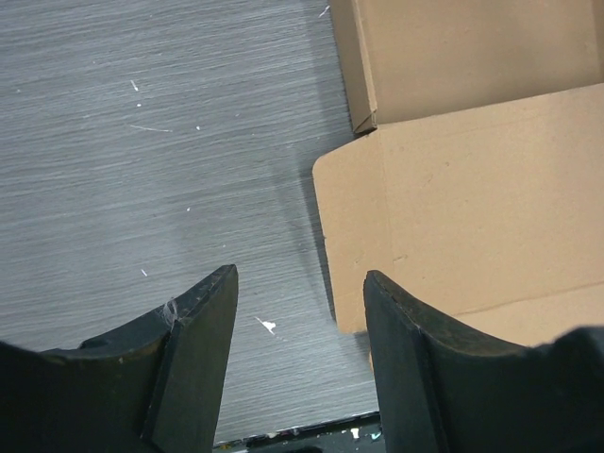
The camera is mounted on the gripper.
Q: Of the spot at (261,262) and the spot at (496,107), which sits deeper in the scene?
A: The spot at (261,262)
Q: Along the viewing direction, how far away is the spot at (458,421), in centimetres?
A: 6.3 cm
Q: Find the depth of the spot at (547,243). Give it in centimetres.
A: 31.8 cm
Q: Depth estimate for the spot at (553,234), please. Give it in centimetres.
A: 31.6 cm
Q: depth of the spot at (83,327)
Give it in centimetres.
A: 33.0 cm
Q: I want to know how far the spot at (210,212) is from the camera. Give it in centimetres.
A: 33.2 cm
